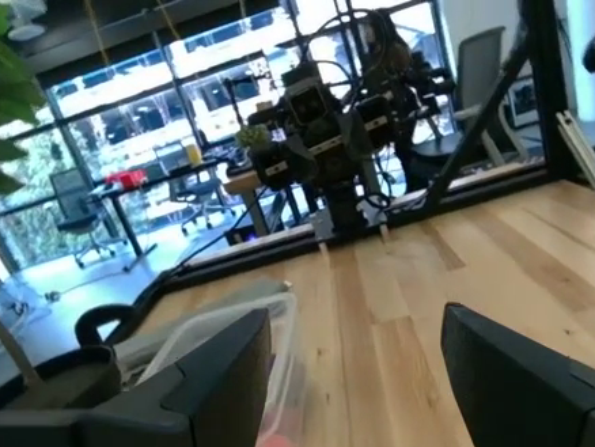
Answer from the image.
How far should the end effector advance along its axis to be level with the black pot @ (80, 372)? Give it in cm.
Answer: 23.7
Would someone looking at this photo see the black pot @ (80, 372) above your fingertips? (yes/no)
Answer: no
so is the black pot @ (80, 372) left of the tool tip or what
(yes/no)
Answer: yes
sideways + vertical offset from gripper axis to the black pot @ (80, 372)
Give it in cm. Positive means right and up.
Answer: [-22.2, -18.6]
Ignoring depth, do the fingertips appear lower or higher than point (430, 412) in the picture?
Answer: higher
